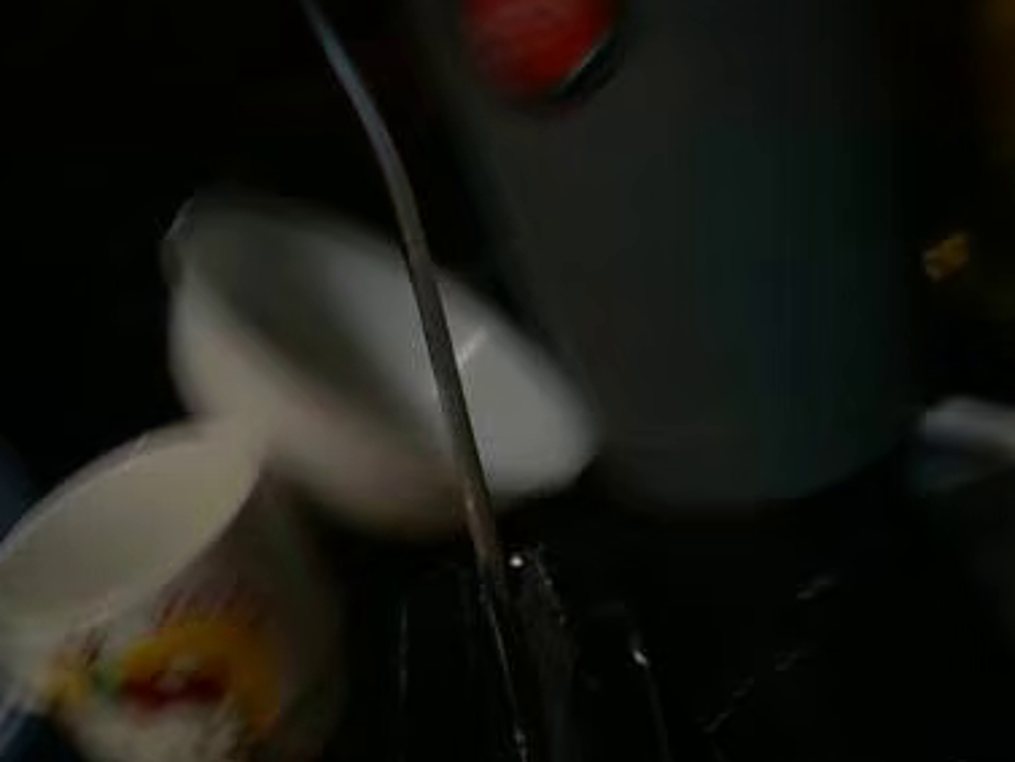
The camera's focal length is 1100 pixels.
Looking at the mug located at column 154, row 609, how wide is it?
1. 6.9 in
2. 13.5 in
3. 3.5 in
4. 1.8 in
3
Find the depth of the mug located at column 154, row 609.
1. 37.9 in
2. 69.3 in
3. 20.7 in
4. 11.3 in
4
